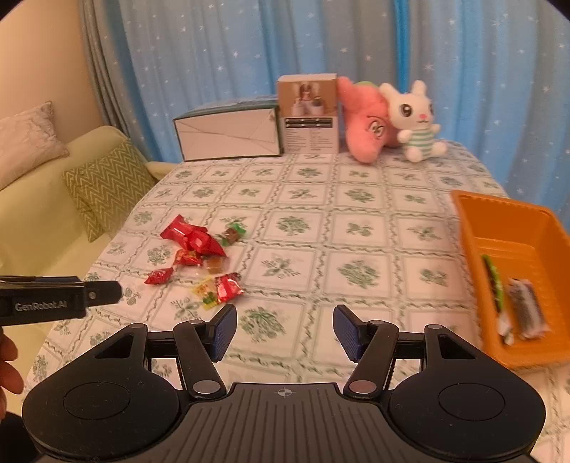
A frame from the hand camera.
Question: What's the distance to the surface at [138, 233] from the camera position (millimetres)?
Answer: 450 millimeters

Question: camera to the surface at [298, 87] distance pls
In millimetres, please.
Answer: 517 millimeters

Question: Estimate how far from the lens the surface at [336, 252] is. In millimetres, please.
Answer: 360 millimeters

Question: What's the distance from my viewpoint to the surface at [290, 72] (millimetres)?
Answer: 799 millimeters

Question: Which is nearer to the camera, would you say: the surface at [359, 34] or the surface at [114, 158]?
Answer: the surface at [359, 34]

